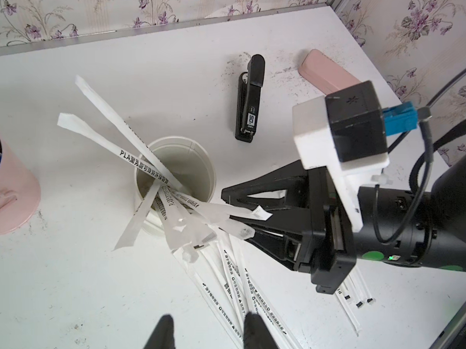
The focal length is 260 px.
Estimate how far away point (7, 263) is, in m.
0.32
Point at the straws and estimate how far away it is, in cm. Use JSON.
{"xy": [126, 154], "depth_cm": 25.8}
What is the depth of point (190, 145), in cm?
32.0
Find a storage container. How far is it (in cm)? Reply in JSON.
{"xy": [174, 142], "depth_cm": 31.7}
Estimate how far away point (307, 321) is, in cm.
39.4
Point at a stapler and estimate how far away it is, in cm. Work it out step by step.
Location: (249, 108)
Edge pixels: (242, 140), (254, 54)
Span in the image = sqrt((254 - 242)**2 + (140 - 54)**2) = 87 px
Physical span ~ 15.2 cm
Depth = focal length * physical span / span in the image = 260 * 15.2 / 87 = 45.4 cm
